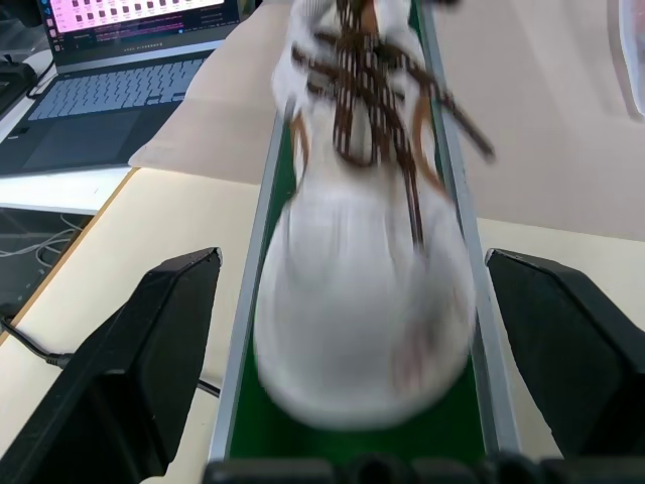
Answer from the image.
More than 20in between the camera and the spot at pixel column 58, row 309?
nope
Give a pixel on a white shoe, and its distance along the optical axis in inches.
column 363, row 253, 4.3in
